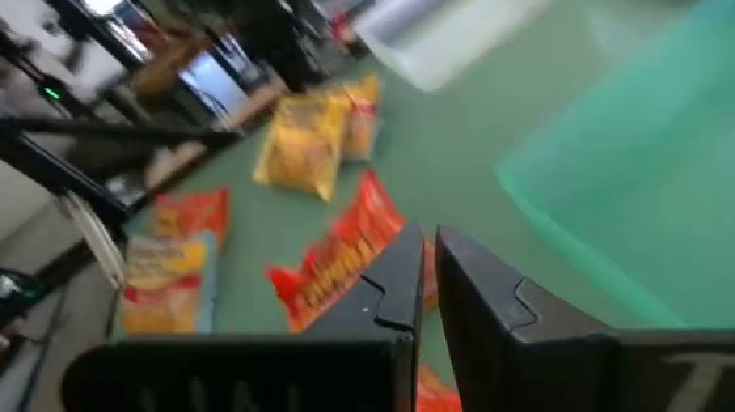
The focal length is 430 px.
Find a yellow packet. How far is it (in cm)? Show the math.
Location: (298, 165)
Opposite edges: (291, 187), (315, 97)
Size in the image = sqrt((315 - 291)^2 + (187 - 97)^2) = 93 px
Real size: about 11.4 cm
Distance from the camera = focal length * real size / size in the image = 430 * 11.4 / 93 = 52.7 cm
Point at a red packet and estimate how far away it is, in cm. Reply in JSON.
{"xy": [193, 213], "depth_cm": 51.8}
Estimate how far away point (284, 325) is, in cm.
38.4
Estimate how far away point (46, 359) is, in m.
2.240
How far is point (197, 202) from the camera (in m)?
0.534
